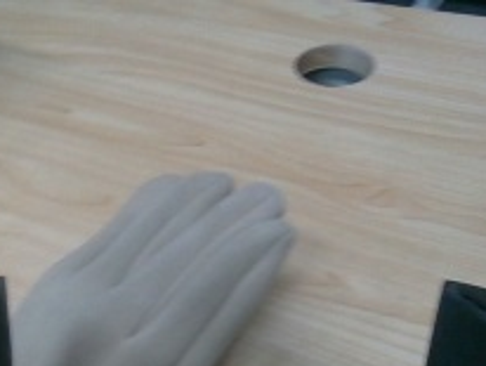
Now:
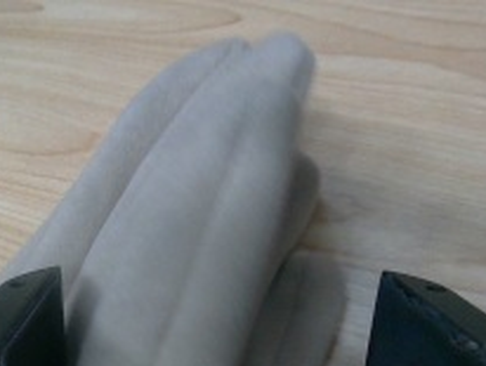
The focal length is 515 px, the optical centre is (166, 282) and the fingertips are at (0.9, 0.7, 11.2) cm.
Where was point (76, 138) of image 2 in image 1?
[96, 197]
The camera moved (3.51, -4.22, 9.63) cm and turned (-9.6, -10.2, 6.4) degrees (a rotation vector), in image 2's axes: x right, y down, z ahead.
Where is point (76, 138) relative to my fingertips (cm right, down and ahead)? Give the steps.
Same point in image 1: (96, 197)
Lens distortion: small
Corrected for the turn = (96, 197) rotated by (9.6, 10.2, -6.4) degrees = (173, 110)
Shift in x = 173 - 76 = 97 px
Pixels from centre = 173 - 166 = 7 px
Depth = (focal length * move right - pixels from centre * move ahead) / shift = (515 * 3.51 - 7 * 9.63) / 97 = (1807.65 - 67.41) / 97 = 1740.24 / 97 = 17.9 cm
Right of the camera = (x - centre x) * depth / focal length = (76 - 166) * 17.9 / 515 = -3.1 cm
Down from the camera = (y - centre y) * depth / focal length = (138 - 282) * 17.9 / 515 = -5.0 cm
From the fingertips = (right, down, depth) - fingertips = (-3.1, -5.0, 17.9) - (0.9, 0.7, 11.2) = (-4.0, -5.7, 6.7) cm
If I closed now, would that point be between the fingertips? no
